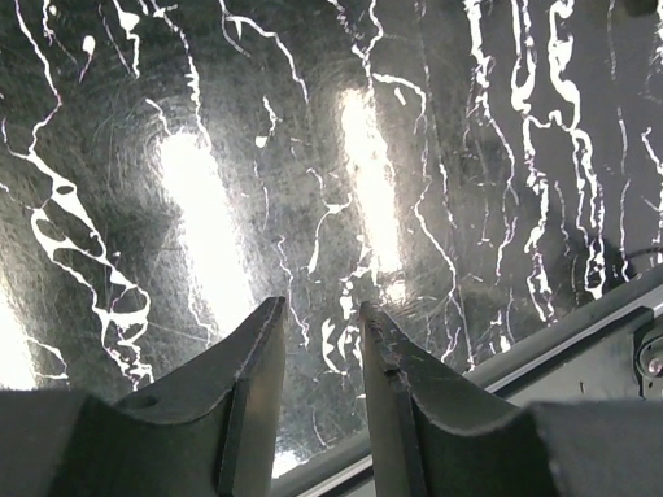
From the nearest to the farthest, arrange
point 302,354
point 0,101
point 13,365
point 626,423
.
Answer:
point 626,423 → point 0,101 → point 13,365 → point 302,354

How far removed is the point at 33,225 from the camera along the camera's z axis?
226 mm

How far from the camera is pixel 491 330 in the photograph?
0.370 metres

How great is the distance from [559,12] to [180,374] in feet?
1.202

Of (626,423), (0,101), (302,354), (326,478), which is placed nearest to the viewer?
(626,423)

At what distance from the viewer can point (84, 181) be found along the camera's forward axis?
23.2 centimetres

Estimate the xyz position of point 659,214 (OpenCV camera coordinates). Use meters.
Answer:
(0.288, -0.030, 0.441)

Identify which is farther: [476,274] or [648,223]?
[648,223]

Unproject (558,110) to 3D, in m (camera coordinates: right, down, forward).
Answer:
(0.163, -0.099, 0.361)

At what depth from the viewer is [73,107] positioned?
224 millimetres

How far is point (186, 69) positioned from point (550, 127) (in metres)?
0.256

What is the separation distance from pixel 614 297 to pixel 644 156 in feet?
0.398

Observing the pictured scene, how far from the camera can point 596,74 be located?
372 millimetres

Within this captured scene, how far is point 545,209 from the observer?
373 mm

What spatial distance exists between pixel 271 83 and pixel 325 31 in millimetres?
42

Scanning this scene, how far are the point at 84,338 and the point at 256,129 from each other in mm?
135

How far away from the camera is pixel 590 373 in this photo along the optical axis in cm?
43.3

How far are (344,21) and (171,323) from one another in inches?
7.38

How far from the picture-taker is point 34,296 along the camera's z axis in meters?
0.231

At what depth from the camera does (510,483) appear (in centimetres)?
3.6

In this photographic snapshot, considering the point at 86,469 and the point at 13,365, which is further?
the point at 13,365

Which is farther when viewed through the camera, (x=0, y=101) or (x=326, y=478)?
(x=326, y=478)

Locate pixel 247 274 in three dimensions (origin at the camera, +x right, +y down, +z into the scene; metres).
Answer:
(-0.046, 0.014, 0.277)
